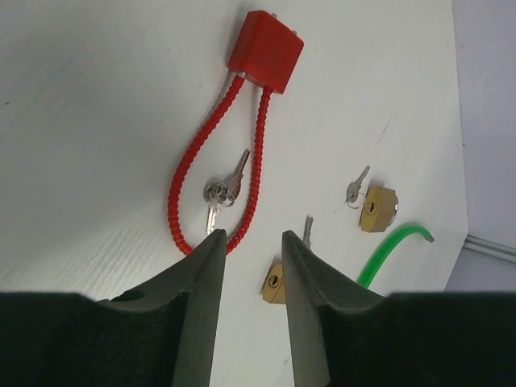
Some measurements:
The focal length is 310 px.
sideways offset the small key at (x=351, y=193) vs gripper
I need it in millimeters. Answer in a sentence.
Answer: Compared with the fingertips, the small key at (x=351, y=193) sits off to the side by 91 millimeters to the right.
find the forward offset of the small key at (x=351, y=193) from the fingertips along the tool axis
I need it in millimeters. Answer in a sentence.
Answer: Only counting the approach direction, the small key at (x=351, y=193) is forward of the fingertip plane by 111 millimeters.
